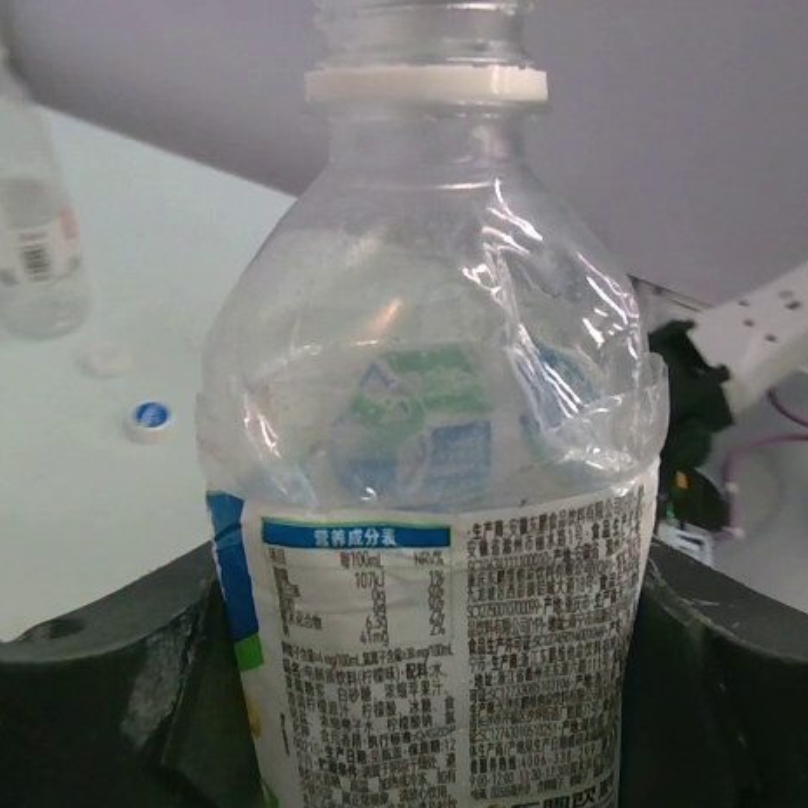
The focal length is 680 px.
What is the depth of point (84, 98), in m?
0.781
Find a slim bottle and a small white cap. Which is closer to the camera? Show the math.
Slim bottle: at (2, 170), depth ≈ 43.3 cm
Small white cap: at (150, 423), depth ≈ 49.4 cm
Depths: 43.3 < 49.4
Answer: slim bottle
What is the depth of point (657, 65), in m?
0.632
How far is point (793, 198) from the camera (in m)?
0.688
